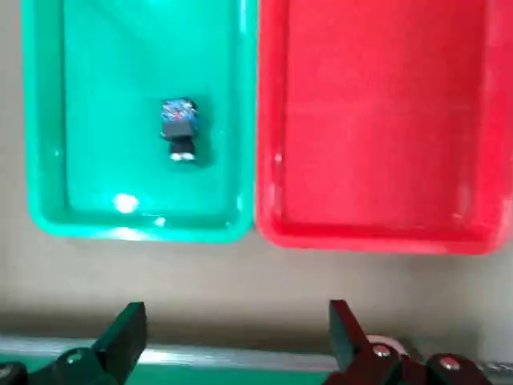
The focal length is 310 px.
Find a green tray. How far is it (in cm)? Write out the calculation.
Location: (96, 184)
Endpoints: (25, 121), (255, 121)
Span in the image = 255 - 25 = 230 px
Real span: about 26.7 cm
Depth = focal length * real span / span in the image = 310 * 26.7 / 230 = 36.0 cm
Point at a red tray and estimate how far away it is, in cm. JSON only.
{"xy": [377, 120], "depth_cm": 34.3}
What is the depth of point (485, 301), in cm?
34.7
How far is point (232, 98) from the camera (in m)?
0.35
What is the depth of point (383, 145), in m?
0.34
